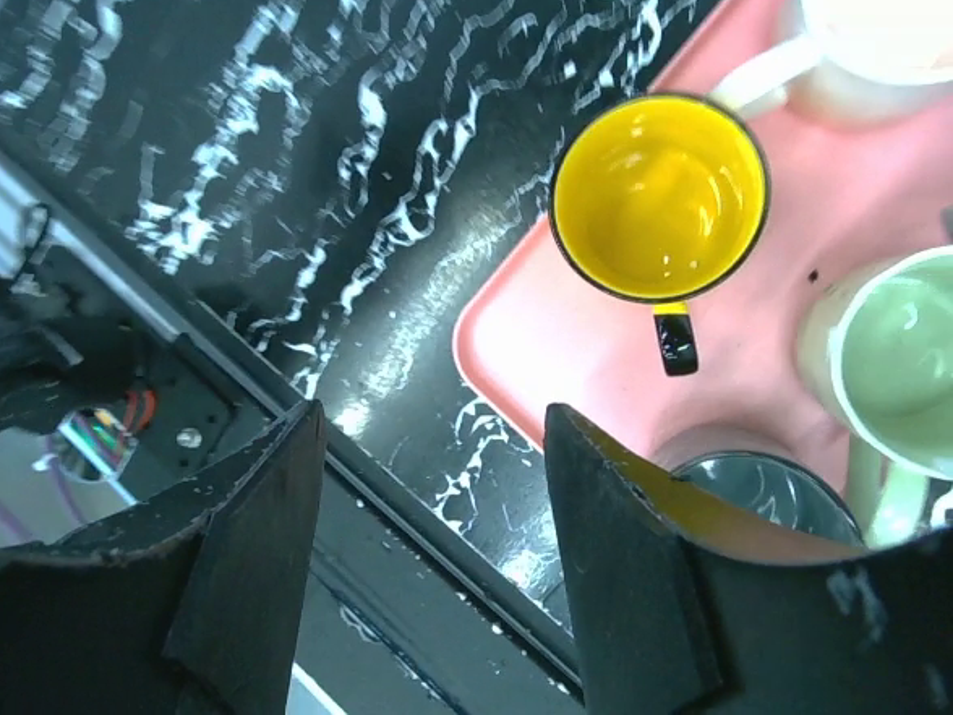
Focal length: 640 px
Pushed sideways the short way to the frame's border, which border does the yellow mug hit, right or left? right
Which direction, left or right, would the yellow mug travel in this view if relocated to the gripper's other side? left
